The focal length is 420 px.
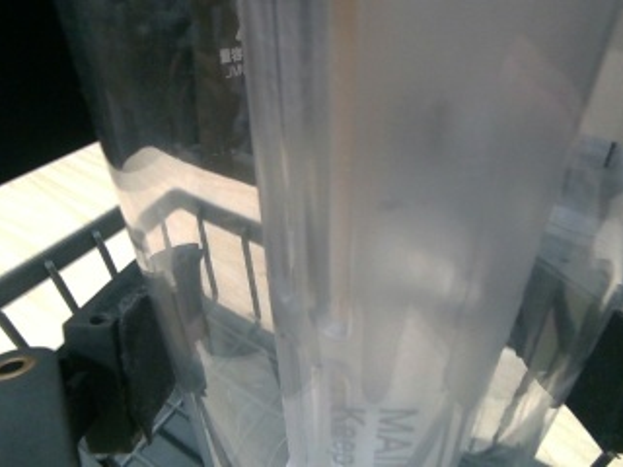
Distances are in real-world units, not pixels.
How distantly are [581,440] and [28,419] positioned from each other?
0.228m

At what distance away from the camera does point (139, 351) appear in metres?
0.070

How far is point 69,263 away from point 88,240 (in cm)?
1.1

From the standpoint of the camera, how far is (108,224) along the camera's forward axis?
16.2 cm

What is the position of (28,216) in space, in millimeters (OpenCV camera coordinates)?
(-230, -14, 345)

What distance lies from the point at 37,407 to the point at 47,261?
11.0cm

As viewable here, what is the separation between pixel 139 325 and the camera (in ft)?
0.231

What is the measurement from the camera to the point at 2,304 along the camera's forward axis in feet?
0.448

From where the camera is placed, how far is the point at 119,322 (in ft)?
0.216

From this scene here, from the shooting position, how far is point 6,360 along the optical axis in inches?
2.42

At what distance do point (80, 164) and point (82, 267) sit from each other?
161 millimetres

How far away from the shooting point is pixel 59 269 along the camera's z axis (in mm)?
150

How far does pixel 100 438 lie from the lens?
0.068m

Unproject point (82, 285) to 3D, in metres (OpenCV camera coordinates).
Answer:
(-0.152, 0.034, 0.281)

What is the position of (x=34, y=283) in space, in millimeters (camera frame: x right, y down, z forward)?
(-94, 17, 143)

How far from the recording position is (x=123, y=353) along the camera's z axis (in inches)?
2.61
